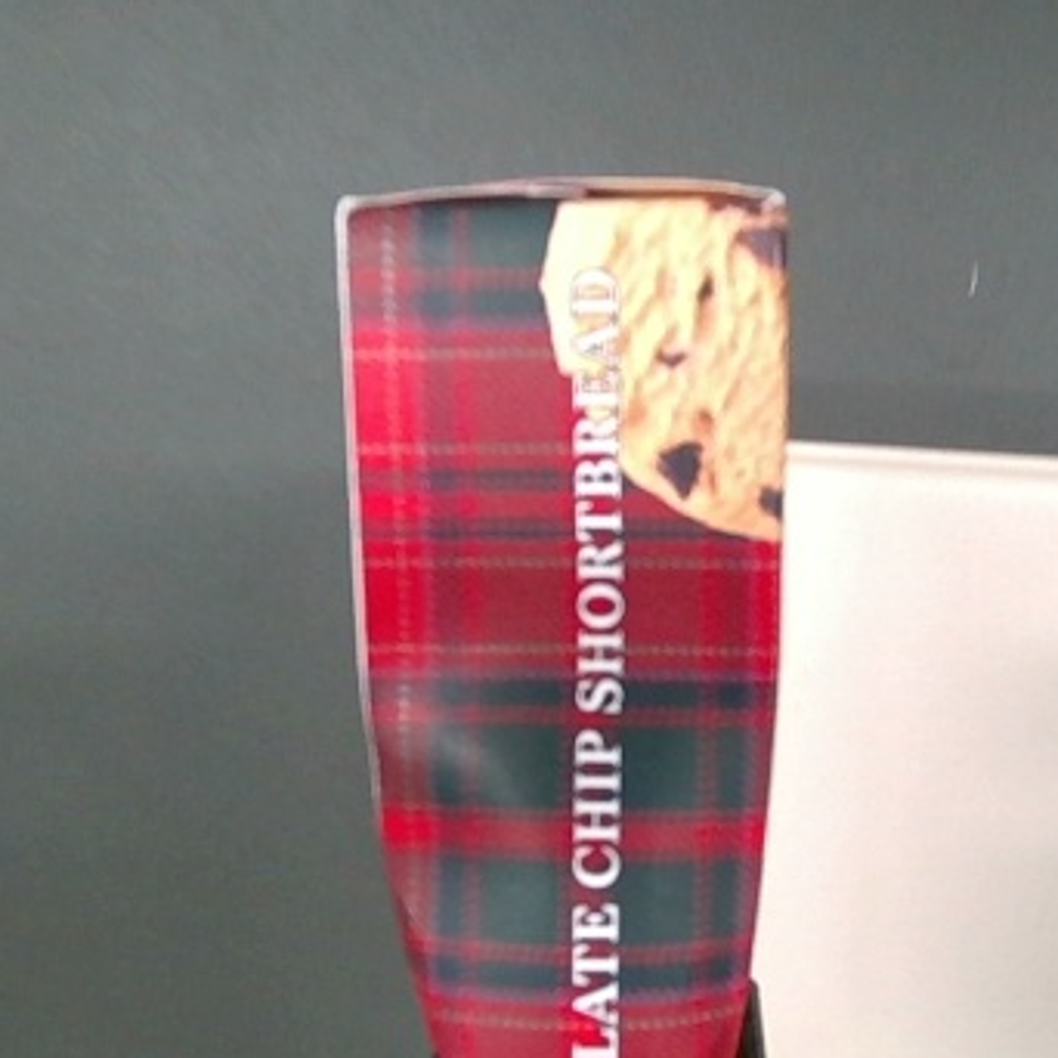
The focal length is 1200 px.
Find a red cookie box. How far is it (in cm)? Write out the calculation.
Position in the image: (573, 691)
Edges: (378, 776), (768, 776)
Apparent size = 768 − 378 = 390 px
Real size ≈ 3.4 cm
Depth = focal length × real size / apparent size = 1200 × 3.4 / 390 = 10.5 cm
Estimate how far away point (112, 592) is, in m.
0.38
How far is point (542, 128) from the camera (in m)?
0.35
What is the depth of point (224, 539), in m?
0.37
